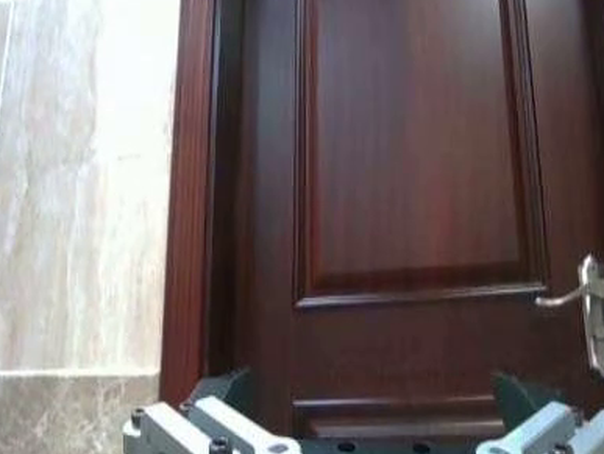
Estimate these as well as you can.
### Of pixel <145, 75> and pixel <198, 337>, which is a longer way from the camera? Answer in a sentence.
Between pixel <145, 75> and pixel <198, 337>, the more distant from the lens is pixel <145, 75>.

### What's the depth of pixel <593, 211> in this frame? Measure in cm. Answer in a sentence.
From the look of it, pixel <593, 211> is 81.4 cm from the camera.

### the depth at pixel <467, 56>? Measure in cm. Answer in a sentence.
From where the picture was taken, pixel <467, 56> is about 92.3 cm away.

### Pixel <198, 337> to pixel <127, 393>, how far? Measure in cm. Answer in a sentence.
Pixel <198, 337> and pixel <127, 393> sit about 13.3 cm from each other.

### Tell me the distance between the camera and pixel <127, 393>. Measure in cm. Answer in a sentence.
The depth of pixel <127, 393> is 84.6 cm.

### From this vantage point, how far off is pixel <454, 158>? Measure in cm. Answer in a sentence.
The z-distance from the camera to pixel <454, 158> is 89.5 cm.

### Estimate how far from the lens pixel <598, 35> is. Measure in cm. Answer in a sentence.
Pixel <598, 35> lies at roughly 83.9 cm from the camera.

